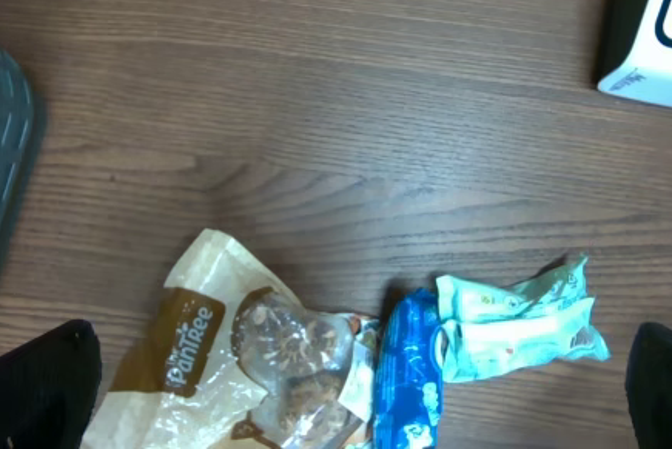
The side offset from the fingertips to the packet at (247,374) works out to 3 inches to the left.
